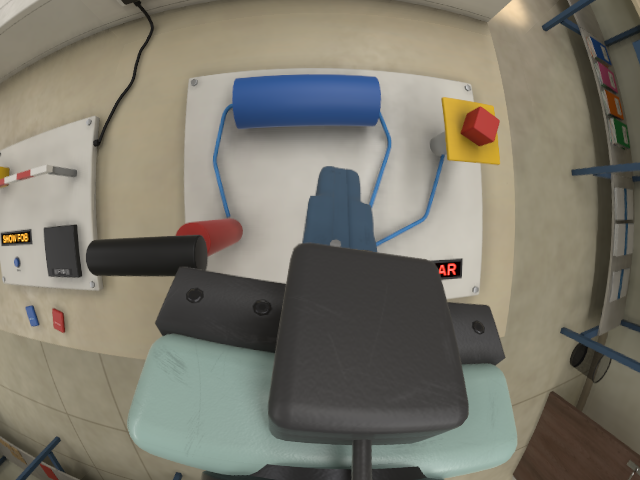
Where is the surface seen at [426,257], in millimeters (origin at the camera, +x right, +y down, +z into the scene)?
(160, 26, 414)

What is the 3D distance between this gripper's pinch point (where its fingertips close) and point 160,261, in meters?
0.106

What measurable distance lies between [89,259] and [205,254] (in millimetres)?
79

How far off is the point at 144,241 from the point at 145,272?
18 mm

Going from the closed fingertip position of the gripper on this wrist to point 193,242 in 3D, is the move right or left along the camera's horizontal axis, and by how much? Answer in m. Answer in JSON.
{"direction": "left", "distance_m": 0.078}

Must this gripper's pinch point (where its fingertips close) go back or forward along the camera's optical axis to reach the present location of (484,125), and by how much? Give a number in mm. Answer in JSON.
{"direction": "forward", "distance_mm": 114}

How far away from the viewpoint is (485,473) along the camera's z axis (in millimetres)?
1555

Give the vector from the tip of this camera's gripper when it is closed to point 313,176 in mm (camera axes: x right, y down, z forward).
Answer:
(-18, -60, 235)

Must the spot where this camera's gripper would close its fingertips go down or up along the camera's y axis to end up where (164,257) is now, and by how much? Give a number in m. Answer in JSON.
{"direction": "down", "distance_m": 0.037}

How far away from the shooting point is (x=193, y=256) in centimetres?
14.5

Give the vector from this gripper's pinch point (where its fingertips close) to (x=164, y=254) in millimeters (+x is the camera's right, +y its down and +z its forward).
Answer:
(-95, 36, -11)

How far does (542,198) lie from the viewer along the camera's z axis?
134.3cm

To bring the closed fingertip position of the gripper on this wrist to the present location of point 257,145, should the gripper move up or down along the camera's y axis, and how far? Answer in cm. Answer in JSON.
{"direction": "up", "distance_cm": 10.4}

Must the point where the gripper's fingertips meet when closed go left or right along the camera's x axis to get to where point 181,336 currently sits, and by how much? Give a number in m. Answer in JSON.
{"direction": "left", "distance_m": 0.041}

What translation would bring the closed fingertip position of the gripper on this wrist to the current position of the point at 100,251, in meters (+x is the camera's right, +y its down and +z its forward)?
(-0.143, 0.035, -0.014)

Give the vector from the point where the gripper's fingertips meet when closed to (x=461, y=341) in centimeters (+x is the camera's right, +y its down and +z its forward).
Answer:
(3.0, 5.5, -8.7)

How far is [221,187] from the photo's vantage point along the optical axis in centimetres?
37.6

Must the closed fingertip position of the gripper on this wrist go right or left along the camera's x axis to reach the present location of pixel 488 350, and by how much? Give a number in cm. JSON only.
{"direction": "right", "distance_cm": 3.8}

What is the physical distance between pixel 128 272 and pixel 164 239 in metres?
0.032

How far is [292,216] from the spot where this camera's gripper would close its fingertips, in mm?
243
